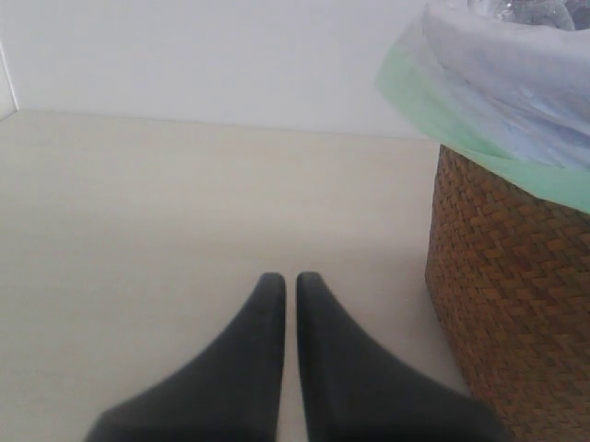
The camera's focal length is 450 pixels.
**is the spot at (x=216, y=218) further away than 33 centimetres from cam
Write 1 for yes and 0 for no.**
1

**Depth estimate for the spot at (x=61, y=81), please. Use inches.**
I'd say 26.3 inches.

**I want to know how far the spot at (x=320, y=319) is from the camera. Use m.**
Looks like 0.089 metres.

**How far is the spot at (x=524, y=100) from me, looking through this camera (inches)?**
7.2 inches or so.

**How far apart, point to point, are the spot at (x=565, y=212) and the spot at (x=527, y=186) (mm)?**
My estimate is 22 millimetres.

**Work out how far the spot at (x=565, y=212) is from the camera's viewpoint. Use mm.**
Approximately 197 millimetres.

